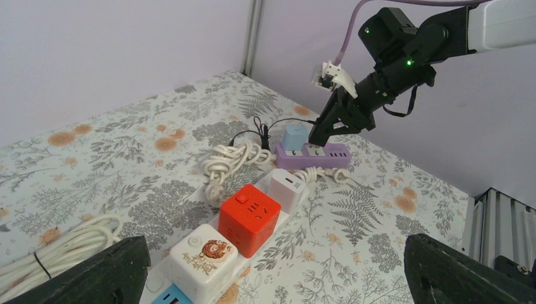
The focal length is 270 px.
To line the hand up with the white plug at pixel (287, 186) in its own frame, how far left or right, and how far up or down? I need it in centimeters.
The sideways and vertical offset from the gripper's axis to the white plug at pixel (287, 186) is 2.1 cm to the right and 14.4 cm down.
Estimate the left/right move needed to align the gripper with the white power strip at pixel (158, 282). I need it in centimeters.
For the white power strip at pixel (158, 282): 13.1 cm to the left.
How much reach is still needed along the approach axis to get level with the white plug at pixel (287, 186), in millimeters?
Around 269 mm forward.
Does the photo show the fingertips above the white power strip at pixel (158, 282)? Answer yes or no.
Yes.
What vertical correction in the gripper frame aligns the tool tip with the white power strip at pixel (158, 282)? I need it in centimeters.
The up/down move of the end effector in its own frame that lines it up with the white power strip at pixel (158, 282) is 19.8 cm down.
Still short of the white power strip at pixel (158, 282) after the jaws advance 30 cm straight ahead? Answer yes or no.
no
